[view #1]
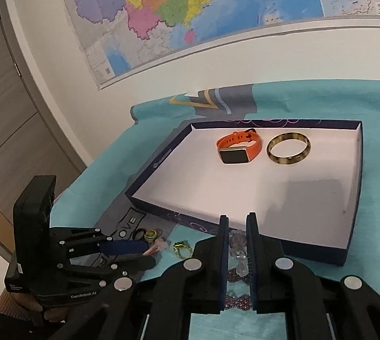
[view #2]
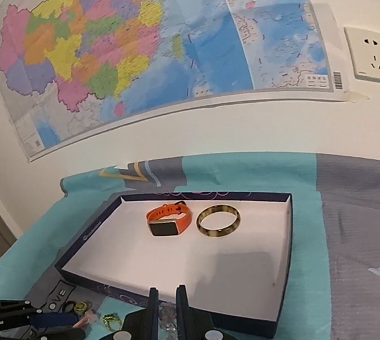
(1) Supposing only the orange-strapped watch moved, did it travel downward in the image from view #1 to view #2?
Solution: yes
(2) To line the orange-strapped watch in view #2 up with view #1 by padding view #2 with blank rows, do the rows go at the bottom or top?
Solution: bottom
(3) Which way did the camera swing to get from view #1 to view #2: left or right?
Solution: right
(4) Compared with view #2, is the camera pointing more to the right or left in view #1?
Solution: left
